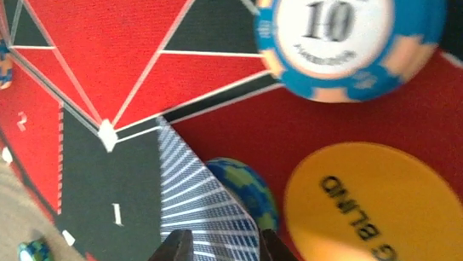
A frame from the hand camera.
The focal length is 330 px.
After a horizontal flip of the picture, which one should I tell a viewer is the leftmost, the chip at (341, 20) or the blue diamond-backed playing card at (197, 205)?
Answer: The chip
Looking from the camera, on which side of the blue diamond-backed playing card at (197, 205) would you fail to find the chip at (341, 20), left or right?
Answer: Left
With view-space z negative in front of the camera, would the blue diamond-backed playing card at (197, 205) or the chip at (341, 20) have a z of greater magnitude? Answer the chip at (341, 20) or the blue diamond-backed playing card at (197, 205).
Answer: The blue diamond-backed playing card
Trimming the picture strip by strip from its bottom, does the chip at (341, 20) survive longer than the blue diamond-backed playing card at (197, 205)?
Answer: Yes
